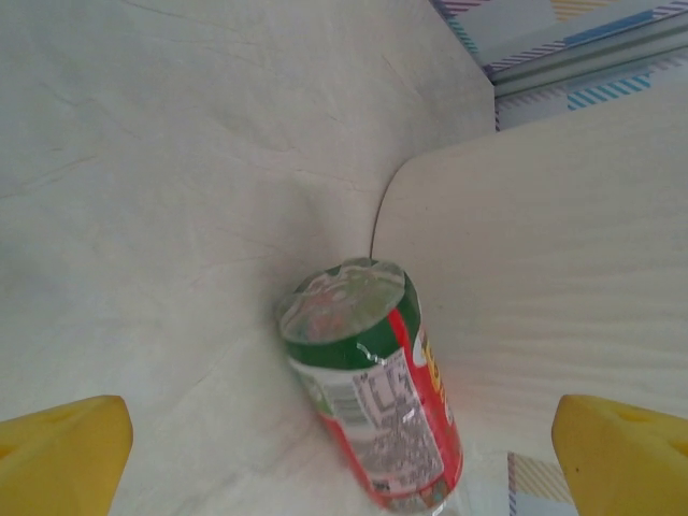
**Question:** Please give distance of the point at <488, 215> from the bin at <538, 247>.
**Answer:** roughly 32 millimeters

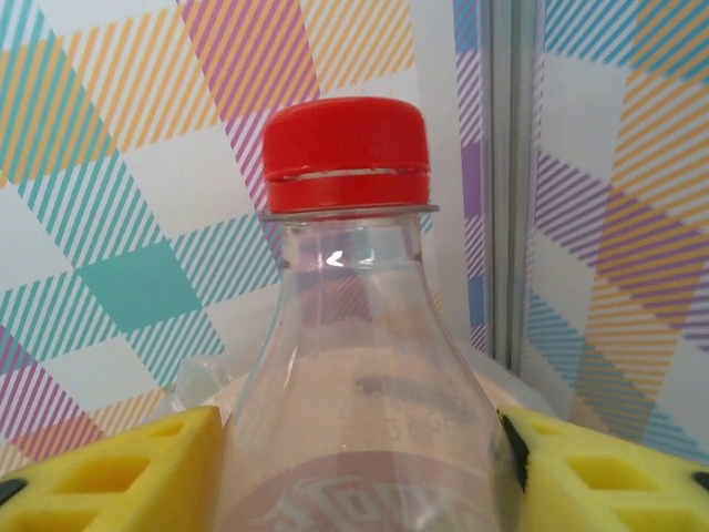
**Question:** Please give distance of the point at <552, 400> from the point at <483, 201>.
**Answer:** roughly 279 millimeters

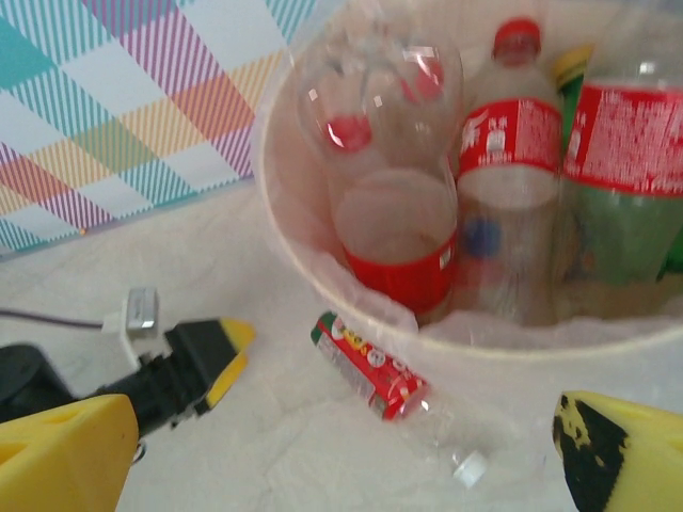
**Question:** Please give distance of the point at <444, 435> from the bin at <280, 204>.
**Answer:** roughly 315 millimeters

